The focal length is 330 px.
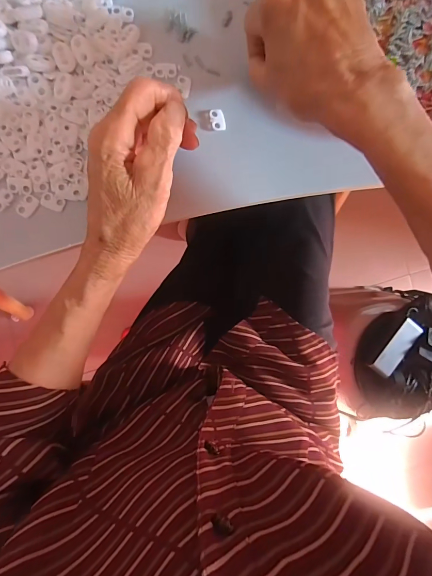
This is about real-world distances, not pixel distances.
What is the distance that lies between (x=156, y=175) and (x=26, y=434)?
21.8 cm

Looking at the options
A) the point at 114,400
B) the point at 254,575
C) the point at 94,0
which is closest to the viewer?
the point at 254,575

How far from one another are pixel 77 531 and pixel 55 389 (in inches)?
3.89

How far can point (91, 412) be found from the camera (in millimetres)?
359

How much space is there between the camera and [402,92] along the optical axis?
201mm

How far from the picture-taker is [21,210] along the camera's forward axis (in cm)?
26.2

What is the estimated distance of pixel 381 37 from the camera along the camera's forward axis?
0.298 metres

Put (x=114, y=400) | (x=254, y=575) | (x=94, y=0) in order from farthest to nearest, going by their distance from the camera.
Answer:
(x=114, y=400) > (x=94, y=0) > (x=254, y=575)

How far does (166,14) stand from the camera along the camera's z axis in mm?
281

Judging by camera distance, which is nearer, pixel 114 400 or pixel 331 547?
pixel 331 547

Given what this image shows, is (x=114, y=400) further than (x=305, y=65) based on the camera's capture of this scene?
Yes

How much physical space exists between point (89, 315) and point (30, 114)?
0.540ft

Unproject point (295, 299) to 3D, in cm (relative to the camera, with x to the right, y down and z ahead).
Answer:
(9.6, 1.4, 40.1)

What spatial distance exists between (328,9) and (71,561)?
14.11 inches

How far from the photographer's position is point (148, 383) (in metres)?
0.365

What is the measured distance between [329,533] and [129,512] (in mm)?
125

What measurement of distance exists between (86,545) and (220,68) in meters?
0.365

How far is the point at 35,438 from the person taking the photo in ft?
0.837

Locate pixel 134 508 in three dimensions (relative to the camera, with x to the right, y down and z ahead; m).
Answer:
(-0.053, 0.144, 0.215)

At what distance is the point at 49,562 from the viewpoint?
7.47 inches

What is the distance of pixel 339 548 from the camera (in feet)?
0.624

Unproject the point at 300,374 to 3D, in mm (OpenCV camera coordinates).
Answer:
(96, 99, 377)

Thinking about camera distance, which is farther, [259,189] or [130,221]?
[259,189]
